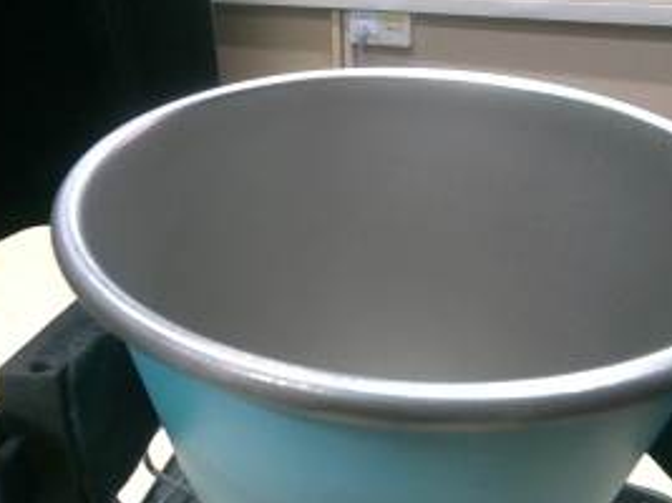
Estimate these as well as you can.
What's the depth of point x=139, y=23 in this frame?
1: 2444 mm
2: 1227 mm
Answer:
2
Tell me the distance between point x=403, y=277 and point x=353, y=215.
1: 12 mm
2: 42 mm
3: 22 mm
Answer:
3
What distance is point x=3, y=194 from the camera at?
1: 669 mm
2: 1123 mm
3: 1886 mm
Answer:
2
From the camera's viewpoint, is point x=353, y=215 closer in than point x=670, y=33?
1: Yes
2: No
Answer:
1
By what amount is point x=16, y=172 deeper than point x=263, y=318?
1: 2408 mm
2: 1557 mm
3: 1007 mm
4: 652 mm
Answer:
3
Work out how far point x=403, y=277 is from the camera's viewpoint.
1: 146 mm
2: 216 mm
3: 98 mm
4: 66 mm
Answer:
1
I want to know how far point x=263, y=318 is from point x=3, y=194.
1: 690 mm
2: 1204 mm
Answer:
2
